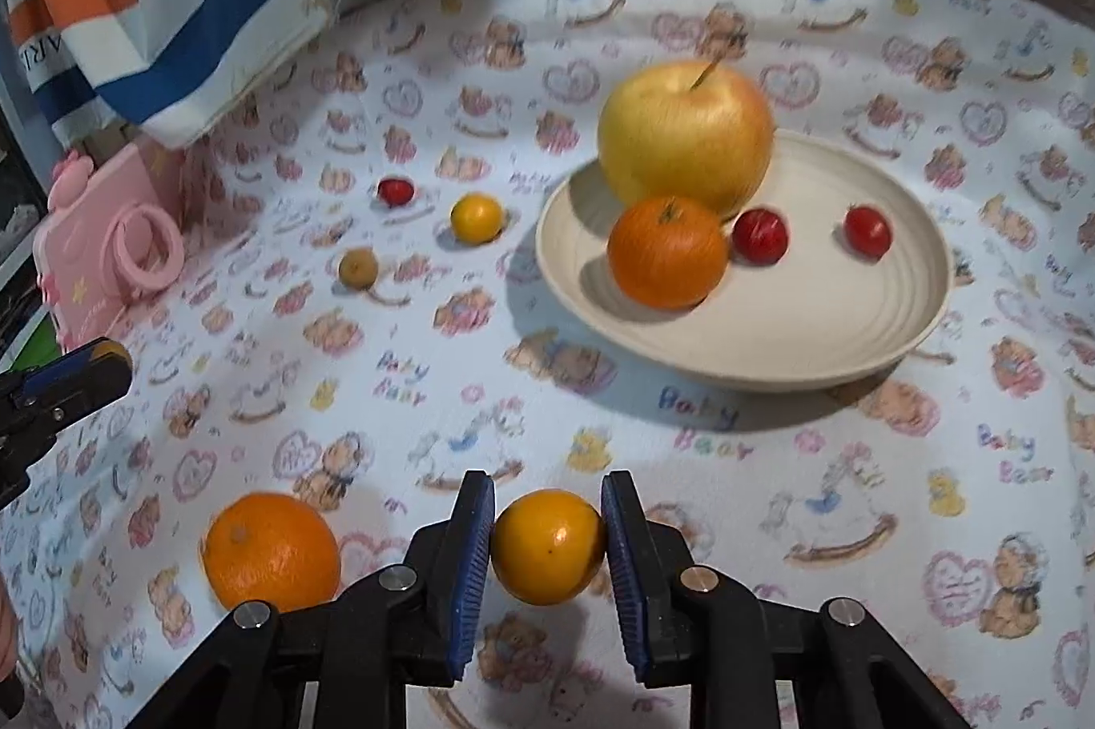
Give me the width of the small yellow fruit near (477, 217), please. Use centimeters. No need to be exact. 3 centimeters
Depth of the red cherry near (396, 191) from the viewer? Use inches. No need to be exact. 13 inches
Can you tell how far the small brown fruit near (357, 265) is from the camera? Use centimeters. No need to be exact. 26 centimeters
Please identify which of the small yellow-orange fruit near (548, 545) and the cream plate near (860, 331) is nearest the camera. The small yellow-orange fruit
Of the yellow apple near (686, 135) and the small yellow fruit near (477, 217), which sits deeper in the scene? The small yellow fruit
